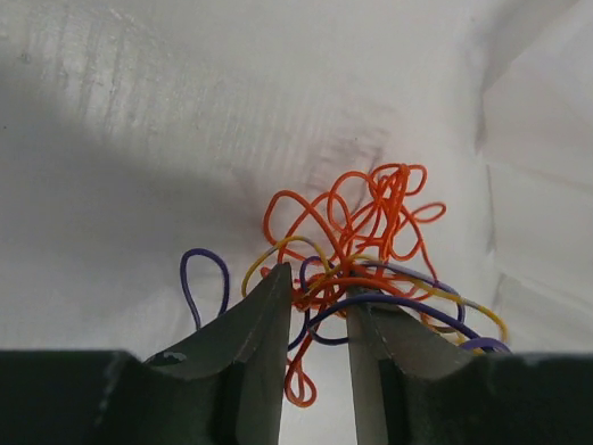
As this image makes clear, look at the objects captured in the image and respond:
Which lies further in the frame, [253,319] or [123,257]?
[123,257]

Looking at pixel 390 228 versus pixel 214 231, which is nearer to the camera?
pixel 214 231

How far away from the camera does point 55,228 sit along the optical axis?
11.6 cm

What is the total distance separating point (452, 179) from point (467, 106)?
0.123 ft

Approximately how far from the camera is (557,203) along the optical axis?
0.718 feet

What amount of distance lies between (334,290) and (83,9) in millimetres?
100

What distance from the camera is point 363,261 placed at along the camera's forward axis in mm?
154

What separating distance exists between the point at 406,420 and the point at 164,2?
109mm

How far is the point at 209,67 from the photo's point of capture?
12.6cm

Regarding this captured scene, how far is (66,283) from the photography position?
123mm

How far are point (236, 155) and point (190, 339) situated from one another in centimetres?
7.0

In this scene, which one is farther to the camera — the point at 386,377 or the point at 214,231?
the point at 214,231

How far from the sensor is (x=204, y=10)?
120 millimetres

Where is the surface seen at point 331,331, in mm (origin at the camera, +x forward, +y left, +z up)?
(211, -17, -52)

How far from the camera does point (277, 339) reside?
113 mm

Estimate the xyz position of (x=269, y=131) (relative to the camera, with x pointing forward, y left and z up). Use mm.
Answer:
(147, 9, 30)

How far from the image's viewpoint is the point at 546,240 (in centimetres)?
24.5
